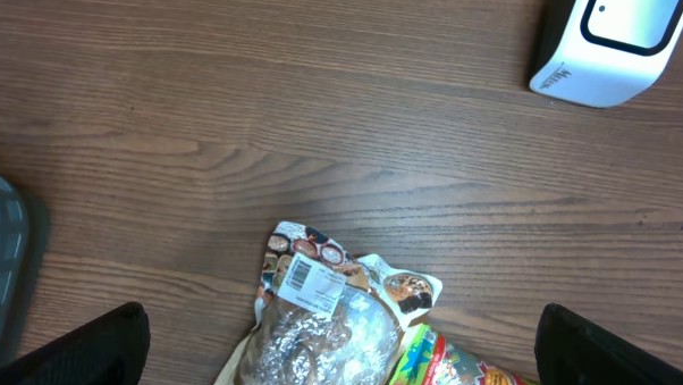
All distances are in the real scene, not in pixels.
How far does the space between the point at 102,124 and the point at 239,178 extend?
0.14 meters

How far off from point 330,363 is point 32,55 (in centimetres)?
40.7

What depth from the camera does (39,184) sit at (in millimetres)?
344

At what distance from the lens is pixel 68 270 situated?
13.25 inches

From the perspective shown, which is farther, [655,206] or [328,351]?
[655,206]

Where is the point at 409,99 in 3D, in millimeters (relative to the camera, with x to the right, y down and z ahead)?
(66, -90, 359)

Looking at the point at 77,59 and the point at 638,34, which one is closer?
the point at 638,34

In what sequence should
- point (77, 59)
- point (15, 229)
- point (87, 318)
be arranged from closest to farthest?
point (15, 229) → point (87, 318) → point (77, 59)

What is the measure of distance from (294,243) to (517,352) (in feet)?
0.75

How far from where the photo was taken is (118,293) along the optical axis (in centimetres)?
33.6

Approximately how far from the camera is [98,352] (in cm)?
7.4

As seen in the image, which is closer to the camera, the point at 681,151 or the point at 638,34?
the point at 638,34

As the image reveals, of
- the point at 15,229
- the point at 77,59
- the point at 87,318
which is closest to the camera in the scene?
the point at 15,229

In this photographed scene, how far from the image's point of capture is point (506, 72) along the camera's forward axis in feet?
1.19

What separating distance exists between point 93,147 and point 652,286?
0.55 meters

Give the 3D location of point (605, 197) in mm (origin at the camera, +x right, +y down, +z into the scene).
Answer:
(254, 4, 353)

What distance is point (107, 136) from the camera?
34.9 cm

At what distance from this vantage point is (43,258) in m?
0.34

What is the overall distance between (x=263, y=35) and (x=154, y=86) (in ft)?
0.38

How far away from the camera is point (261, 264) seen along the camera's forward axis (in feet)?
1.12

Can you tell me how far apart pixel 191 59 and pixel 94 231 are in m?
0.19

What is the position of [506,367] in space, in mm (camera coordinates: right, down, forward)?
(152, 161, 337)

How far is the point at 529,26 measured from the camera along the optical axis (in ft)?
1.21
